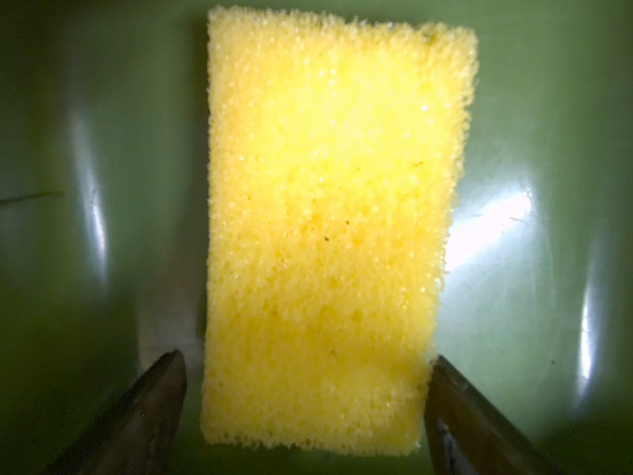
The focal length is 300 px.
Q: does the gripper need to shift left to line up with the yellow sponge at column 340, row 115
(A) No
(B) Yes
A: (A) No
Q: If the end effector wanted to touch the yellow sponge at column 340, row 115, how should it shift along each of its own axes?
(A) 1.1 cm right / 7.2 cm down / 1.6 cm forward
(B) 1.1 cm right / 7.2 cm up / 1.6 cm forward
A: (B) 1.1 cm right / 7.2 cm up / 1.6 cm forward
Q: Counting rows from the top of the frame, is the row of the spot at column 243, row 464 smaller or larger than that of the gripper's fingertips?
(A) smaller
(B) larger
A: (B) larger
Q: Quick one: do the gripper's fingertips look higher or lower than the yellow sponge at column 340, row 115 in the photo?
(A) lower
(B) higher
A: (A) lower
